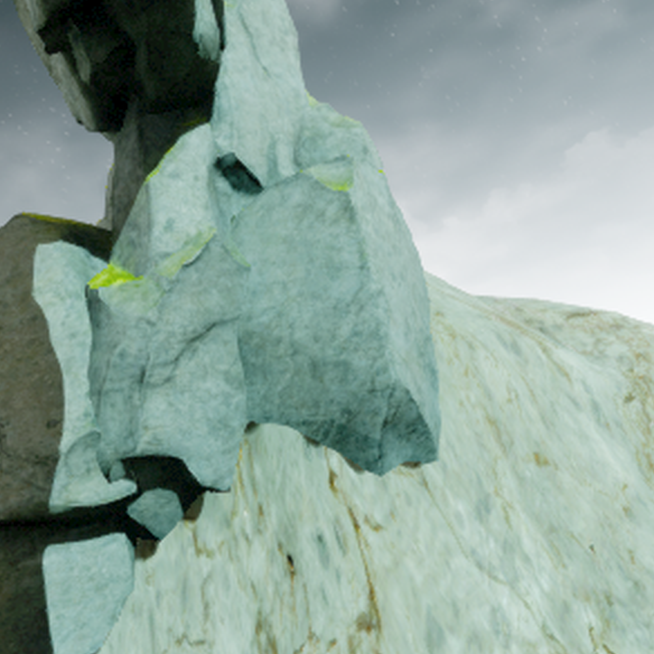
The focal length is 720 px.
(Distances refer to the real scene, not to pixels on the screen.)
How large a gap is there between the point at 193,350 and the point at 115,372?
1.59 meters

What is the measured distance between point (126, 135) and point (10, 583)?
9644mm

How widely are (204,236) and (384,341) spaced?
13.2ft

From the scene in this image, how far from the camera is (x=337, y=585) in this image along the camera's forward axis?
534 inches

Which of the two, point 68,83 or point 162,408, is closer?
point 162,408

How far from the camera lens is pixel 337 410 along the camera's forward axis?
14.3m

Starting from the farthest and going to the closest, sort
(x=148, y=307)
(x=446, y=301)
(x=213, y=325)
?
(x=446, y=301), (x=213, y=325), (x=148, y=307)

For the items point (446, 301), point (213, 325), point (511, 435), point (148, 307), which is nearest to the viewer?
point (148, 307)

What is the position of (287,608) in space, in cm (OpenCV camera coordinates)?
(-79, 538, 1353)

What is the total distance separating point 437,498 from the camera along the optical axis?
1462cm

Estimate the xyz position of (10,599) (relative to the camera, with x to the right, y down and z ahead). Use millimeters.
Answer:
(-6392, 5492, 13662)

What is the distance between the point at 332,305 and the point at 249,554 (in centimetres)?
519

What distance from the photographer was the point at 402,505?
1434cm

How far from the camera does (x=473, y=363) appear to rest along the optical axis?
52.6 feet

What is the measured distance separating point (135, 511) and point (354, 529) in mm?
4494

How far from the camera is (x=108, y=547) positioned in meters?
14.5

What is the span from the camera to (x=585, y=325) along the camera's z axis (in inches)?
736

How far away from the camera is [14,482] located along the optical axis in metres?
13.4

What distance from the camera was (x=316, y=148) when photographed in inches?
667

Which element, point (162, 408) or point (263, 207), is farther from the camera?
point (263, 207)

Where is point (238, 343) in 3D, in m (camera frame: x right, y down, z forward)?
(-1.87, 0.37, 14.59)

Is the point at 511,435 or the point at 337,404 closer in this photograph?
the point at 337,404

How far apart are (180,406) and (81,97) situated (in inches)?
289
